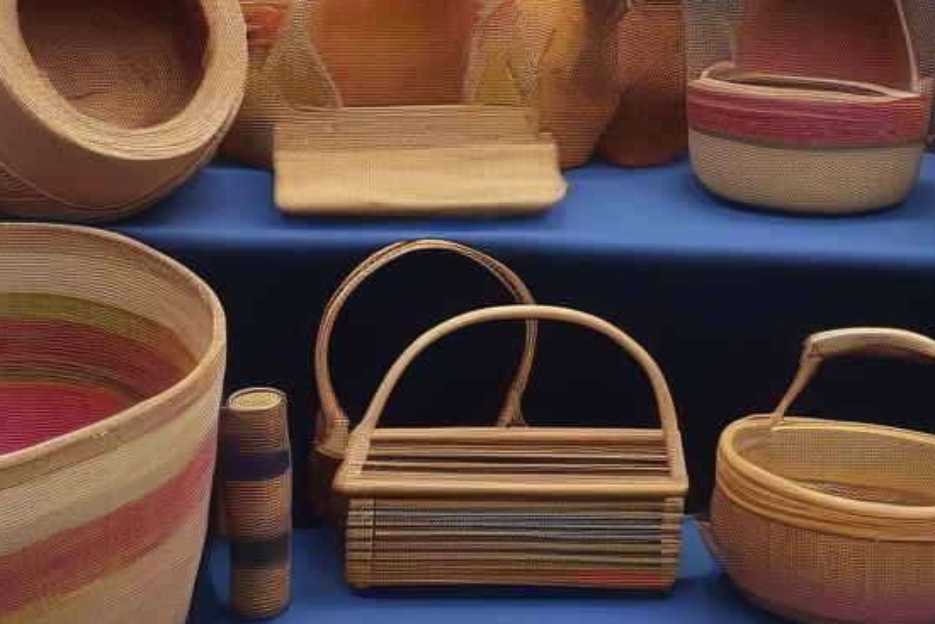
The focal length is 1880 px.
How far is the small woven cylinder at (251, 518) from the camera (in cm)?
187.7
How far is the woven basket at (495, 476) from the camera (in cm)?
196.4
